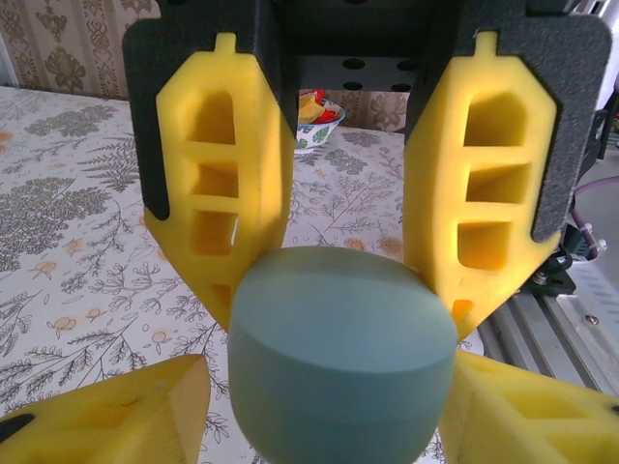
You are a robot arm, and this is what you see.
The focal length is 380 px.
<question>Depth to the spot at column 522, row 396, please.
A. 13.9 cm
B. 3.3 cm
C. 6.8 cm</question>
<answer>C</answer>
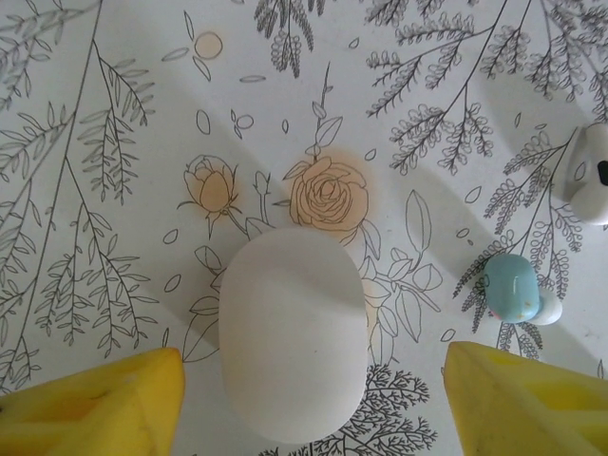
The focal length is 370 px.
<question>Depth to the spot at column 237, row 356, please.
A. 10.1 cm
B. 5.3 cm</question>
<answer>A</answer>
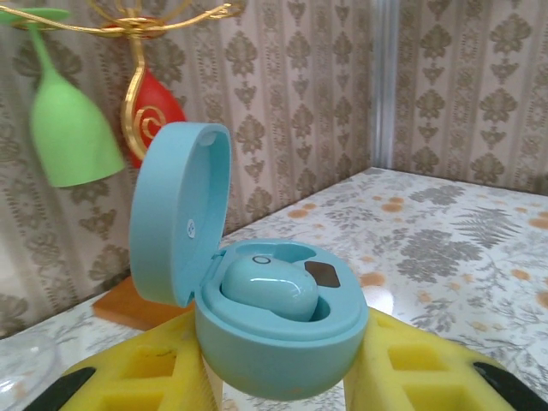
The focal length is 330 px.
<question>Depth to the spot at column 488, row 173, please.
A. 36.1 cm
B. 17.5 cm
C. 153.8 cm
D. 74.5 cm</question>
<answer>D</answer>
